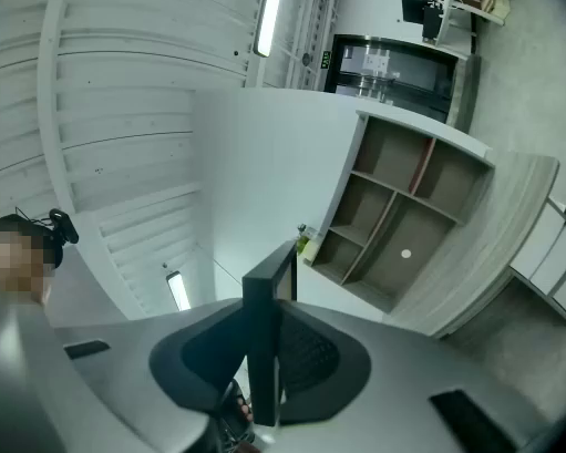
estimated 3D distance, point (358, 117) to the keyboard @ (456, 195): not in view
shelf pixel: (408, 207)
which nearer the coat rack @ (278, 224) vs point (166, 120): can't see any coat rack
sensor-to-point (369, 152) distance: 0.696 m
